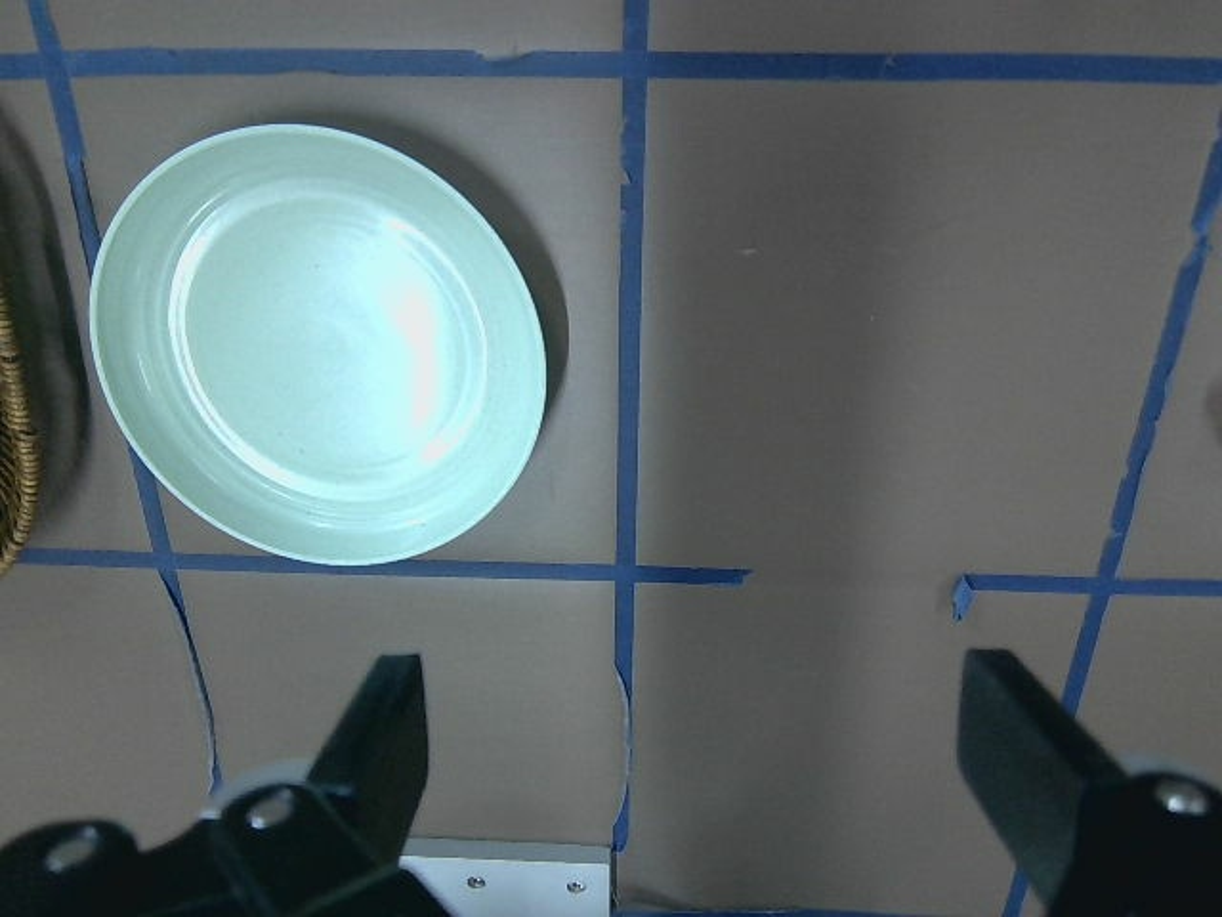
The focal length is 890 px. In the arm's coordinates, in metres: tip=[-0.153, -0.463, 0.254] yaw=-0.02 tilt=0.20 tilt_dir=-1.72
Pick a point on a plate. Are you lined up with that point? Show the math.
Plate: pixel (316, 335)
Going straight down, the gripper lands at: (677, 315)
Gap right in the picture ≈ -0.162 m
Gap up in the picture ≈ -0.005 m
Picture right, in the arm's axes = (cos(yaw), sin(yaw)) = (cos(-0.02), sin(-0.02)) = (1.000, -0.020)
Picture up, in the arm's axes = (-sin(yaw), cos(yaw)) = (0.020, 1.000)
Move = gap right · picture right + gap up · picture up = -0.162 · (1.000, -0.020) + (-0.005) · (0.020, 1.000) = (-0.162, -0.002) m
Target = tip + move = (-0.153, -0.463) + (-0.162, -0.002) = (-0.315, -0.465) m
Distance to move = √((-0.162)² + (-0.002)²) = 0.162 m
Lined up (within 0.02 m)? 0.162 ≥ 0.02, so no
